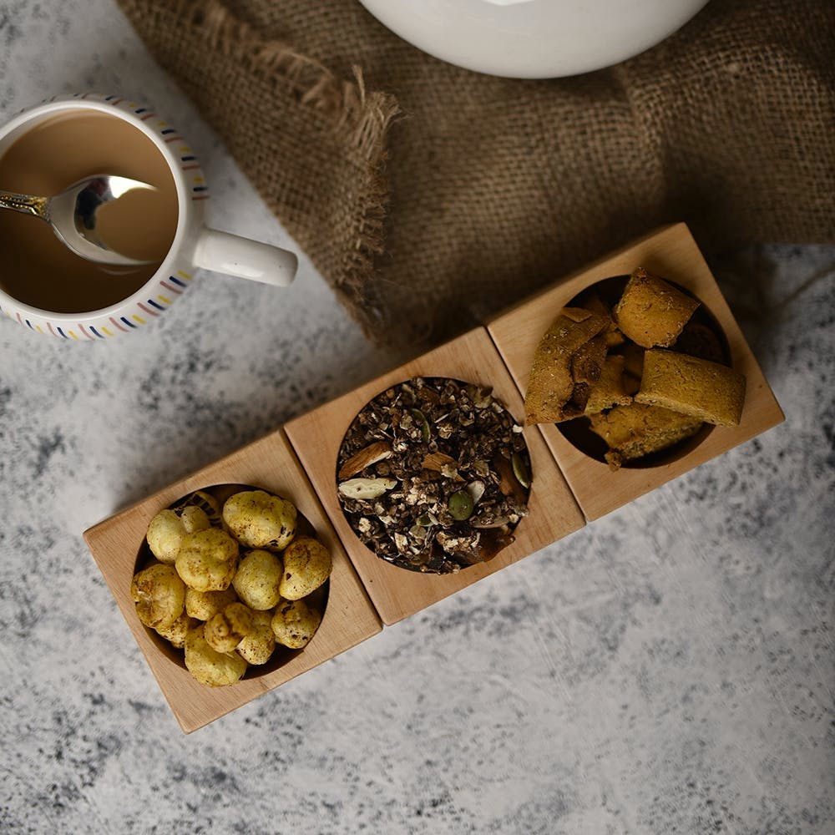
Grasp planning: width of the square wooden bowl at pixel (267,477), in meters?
That'd be about 0.095 m.
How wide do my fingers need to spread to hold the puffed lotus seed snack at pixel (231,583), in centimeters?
I'd say 7.5 cm.
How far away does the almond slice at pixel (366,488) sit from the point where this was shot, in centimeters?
The camera is 46.6 cm from the almond slice at pixel (366,488).
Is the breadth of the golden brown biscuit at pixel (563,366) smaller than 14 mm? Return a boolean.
false
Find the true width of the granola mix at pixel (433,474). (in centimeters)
About 7.6 cm.
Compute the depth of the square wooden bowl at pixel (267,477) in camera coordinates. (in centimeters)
Roughly 47.3 cm from the viewpoint.
